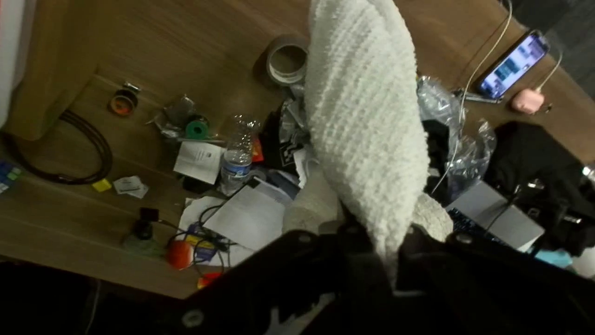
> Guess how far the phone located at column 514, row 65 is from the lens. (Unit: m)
roughly 0.763 m
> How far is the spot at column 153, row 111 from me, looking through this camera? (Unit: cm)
roughly 74.7 cm
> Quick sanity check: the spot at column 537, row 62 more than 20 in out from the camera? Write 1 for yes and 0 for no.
1
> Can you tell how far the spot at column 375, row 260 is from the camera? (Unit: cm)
roughly 10.1 cm
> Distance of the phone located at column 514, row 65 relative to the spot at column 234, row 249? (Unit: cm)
roughly 86.9 cm
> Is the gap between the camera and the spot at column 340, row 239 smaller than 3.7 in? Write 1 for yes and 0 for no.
0
